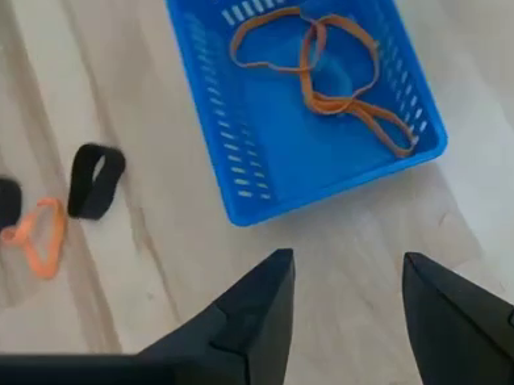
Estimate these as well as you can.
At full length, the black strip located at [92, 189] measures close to 5.0 centimetres.
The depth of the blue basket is 26.9 centimetres.
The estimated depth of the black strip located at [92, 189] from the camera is 28.3 centimetres.
